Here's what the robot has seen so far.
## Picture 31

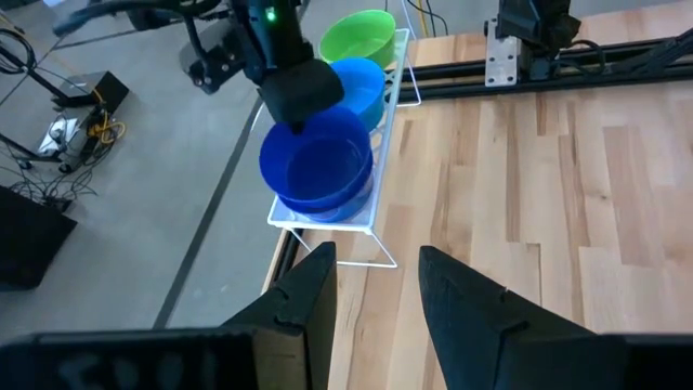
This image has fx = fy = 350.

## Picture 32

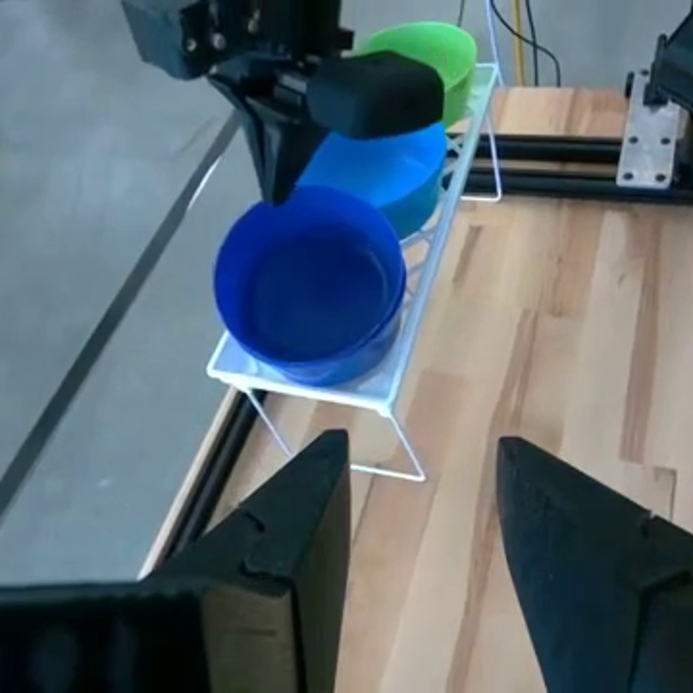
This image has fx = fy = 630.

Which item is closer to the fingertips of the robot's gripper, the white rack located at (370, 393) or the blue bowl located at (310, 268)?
white rack
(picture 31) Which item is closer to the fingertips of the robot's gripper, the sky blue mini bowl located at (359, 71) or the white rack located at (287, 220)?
white rack
